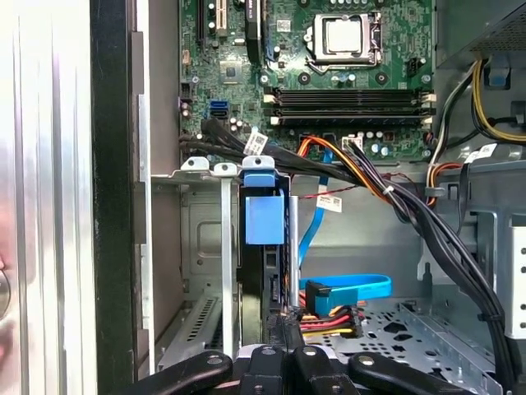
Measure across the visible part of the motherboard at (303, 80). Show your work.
True size ≈ 24.0 cm
Endpoints: (182, 80), (431, 80)
Apparent size = 431 - 182 = 249 px
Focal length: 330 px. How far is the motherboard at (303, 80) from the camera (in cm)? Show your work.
Depth = focal length · true size / apparent size = 330 · 24.0 / 249 = 31.8 cm
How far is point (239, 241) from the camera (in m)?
0.181
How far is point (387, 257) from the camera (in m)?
0.334
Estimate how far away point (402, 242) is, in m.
0.334
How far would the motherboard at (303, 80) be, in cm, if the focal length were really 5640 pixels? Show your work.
Depth = focal length · true size / apparent size = 5640 · 24.0 / 249 = 543.6 cm
